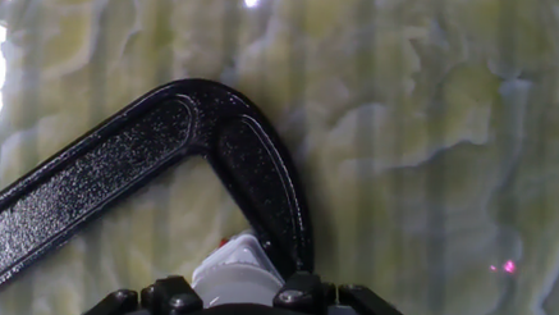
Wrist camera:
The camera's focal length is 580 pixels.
The distance from the camera to point x=88, y=24 is 33.6 centimeters.
Point x=87, y=176 and point x=40, y=266 are 6.4 centimeters apart.
By my estimate, point x=49, y=245 is 32.5 centimeters from the camera.
